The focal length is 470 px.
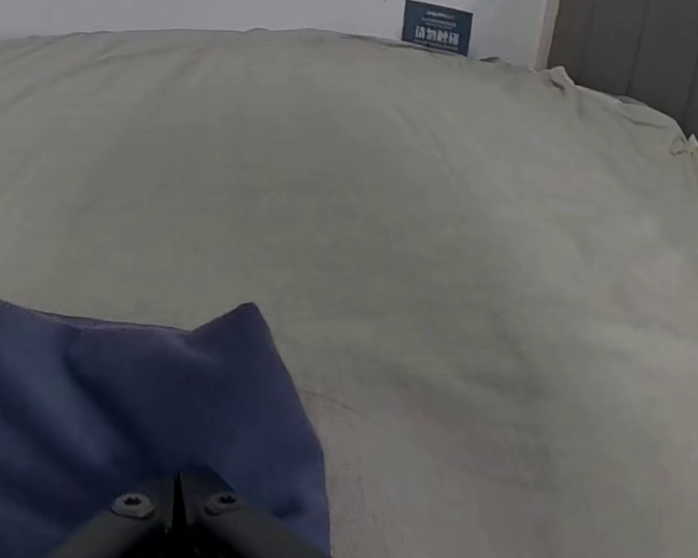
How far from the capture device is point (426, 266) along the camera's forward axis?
0.243m

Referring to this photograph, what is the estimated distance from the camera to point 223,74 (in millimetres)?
486

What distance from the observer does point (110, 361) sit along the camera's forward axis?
125mm

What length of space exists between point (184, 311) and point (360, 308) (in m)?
0.076

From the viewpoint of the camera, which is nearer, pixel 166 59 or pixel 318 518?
pixel 318 518

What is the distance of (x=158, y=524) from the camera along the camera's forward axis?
74 millimetres

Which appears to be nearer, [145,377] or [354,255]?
[145,377]

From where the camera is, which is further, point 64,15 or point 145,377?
point 64,15

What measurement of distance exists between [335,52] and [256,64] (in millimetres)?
213

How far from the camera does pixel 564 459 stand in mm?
165

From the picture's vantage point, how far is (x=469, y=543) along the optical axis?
0.131m

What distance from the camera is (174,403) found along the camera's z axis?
122 mm

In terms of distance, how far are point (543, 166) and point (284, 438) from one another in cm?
37.6

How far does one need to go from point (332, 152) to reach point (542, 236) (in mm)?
160

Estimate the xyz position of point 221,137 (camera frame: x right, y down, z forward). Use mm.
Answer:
(-91, -106, 327)

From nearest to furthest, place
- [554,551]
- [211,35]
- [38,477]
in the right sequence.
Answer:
[38,477] < [554,551] < [211,35]

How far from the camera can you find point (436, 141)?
1.315ft

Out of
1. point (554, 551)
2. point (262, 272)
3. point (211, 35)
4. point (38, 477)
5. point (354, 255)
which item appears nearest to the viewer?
point (38, 477)

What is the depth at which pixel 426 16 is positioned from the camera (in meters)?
1.024

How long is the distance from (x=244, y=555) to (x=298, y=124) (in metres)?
0.352

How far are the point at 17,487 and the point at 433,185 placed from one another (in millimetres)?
300

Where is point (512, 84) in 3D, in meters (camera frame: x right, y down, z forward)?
(0.288, -0.306, 0.720)

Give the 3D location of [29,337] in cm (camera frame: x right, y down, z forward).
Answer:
(-9.9, 2.0, 12.2)
